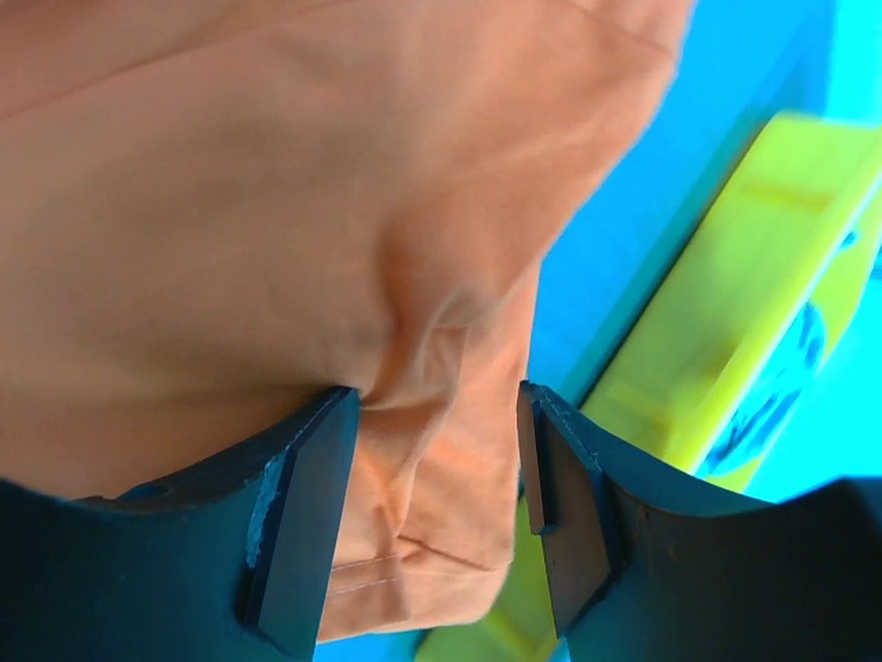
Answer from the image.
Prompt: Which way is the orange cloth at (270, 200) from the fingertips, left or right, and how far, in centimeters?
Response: left 3.2cm

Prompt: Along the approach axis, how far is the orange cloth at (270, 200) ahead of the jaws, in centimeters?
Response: roughly 0.8cm

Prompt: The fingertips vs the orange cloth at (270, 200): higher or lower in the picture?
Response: lower

